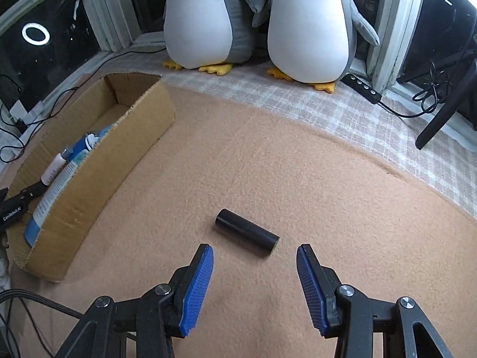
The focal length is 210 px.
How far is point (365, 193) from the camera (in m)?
0.19
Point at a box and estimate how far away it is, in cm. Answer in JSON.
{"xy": [91, 193], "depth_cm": 16.6}
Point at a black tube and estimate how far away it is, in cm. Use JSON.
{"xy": [247, 232], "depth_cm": 16.4}
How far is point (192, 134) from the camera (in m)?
0.24
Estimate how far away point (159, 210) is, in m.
0.19
